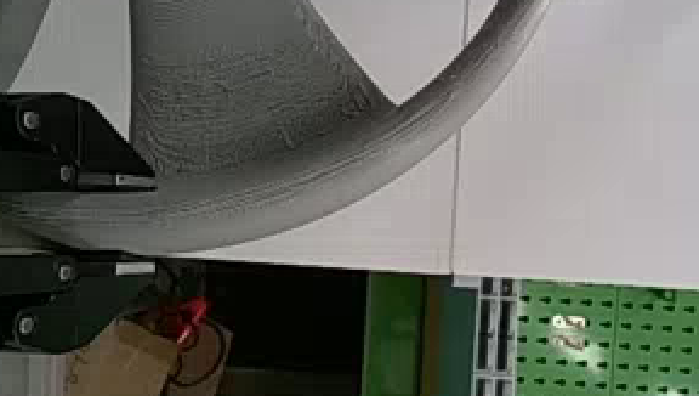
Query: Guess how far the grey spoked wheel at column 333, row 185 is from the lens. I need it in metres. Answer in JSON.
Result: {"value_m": 0.137}
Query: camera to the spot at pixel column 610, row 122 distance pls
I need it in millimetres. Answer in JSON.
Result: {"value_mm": 397}
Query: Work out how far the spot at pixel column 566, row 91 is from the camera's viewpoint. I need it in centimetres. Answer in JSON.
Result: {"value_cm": 40.1}
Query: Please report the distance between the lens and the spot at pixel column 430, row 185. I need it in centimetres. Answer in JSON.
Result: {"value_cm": 40.5}
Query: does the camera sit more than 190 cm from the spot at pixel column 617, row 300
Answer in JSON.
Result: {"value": false}
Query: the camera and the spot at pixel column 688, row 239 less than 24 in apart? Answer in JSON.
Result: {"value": true}
